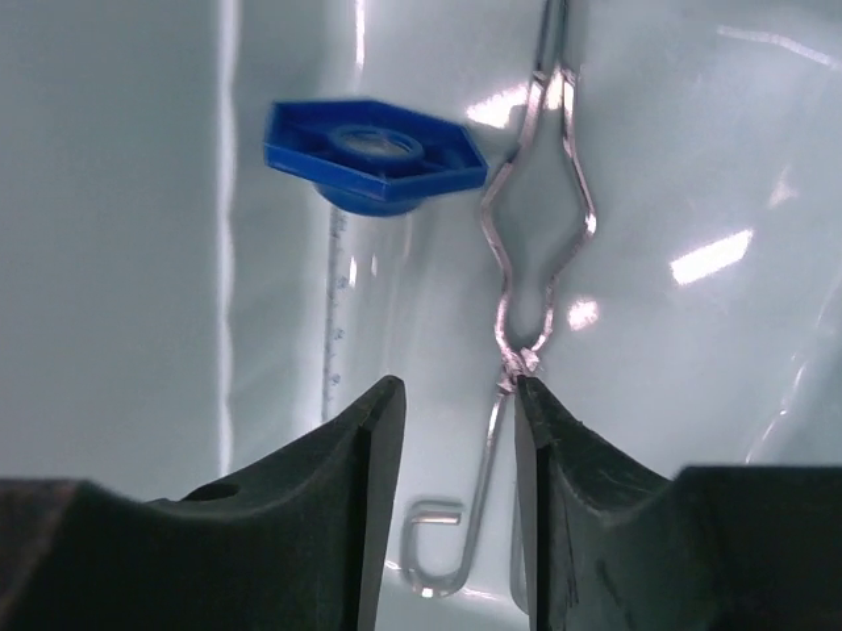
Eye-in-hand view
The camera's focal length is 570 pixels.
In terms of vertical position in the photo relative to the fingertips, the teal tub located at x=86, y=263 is further up.
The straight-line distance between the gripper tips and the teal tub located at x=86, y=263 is 8.6 cm.
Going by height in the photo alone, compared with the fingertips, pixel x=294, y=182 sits higher.
